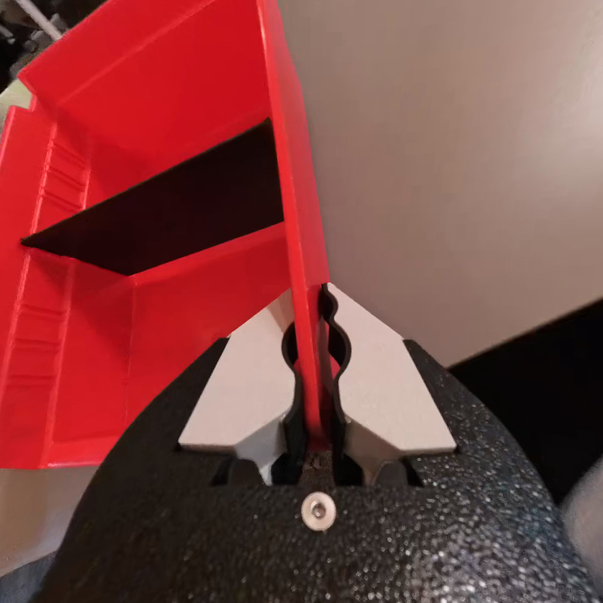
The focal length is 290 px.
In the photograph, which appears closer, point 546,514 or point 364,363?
point 546,514

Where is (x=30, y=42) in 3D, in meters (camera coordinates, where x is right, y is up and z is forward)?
(-1.988, 1.897, 2.310)

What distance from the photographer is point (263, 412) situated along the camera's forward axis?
7.1 cm

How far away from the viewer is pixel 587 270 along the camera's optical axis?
5.68 inches

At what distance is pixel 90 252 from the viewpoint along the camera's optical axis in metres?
0.23

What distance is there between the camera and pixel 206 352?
0.09 m

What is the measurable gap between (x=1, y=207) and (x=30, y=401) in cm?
13.1

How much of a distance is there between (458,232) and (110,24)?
0.28 metres

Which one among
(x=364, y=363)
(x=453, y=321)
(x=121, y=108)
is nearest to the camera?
(x=364, y=363)

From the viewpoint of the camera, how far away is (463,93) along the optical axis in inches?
7.99

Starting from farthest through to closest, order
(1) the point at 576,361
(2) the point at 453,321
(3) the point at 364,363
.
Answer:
(1) the point at 576,361, (2) the point at 453,321, (3) the point at 364,363

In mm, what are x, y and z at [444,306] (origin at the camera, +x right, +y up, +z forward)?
(87, -4, 167)

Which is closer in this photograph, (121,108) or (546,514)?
(546,514)

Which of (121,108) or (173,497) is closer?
(173,497)

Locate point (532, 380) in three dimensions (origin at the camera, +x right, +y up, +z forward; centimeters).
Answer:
(19.6, -6.8, 22.9)

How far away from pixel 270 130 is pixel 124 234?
0.13 metres

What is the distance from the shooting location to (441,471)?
57mm

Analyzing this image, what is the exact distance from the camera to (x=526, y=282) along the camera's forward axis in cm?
15.4

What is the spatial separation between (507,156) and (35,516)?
456 mm

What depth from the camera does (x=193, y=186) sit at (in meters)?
0.18

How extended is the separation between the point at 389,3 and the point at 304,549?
37.2cm

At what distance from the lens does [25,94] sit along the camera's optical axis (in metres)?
0.53

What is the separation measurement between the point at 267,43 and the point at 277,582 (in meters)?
0.18
